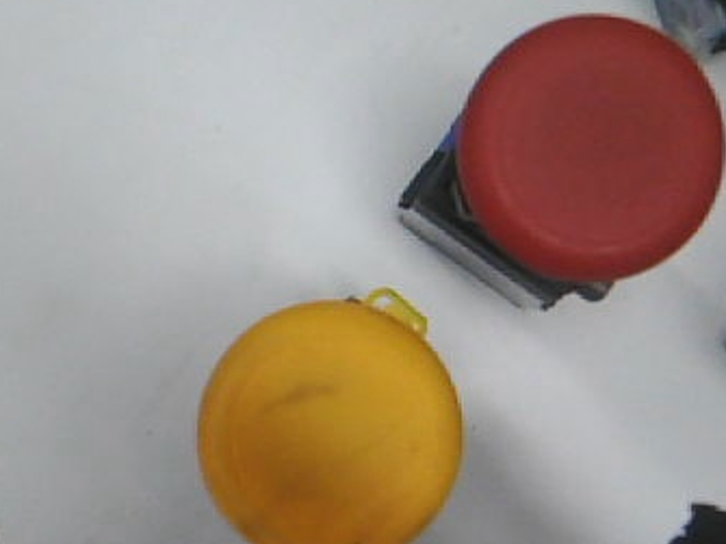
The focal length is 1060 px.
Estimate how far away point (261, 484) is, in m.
0.15
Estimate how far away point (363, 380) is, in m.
0.15
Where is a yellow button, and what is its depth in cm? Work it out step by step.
Location: (330, 423)
Edge pixels: (199, 456), (460, 413)
Apparent span = √((460 - 199)² + (456 - 413)²) = 265 px
Actual span ≈ 3.8 cm
Depth = focal length × actual span / apparent span = 1060 × 3.8 / 265 = 15.2 cm
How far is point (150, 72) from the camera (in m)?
0.22
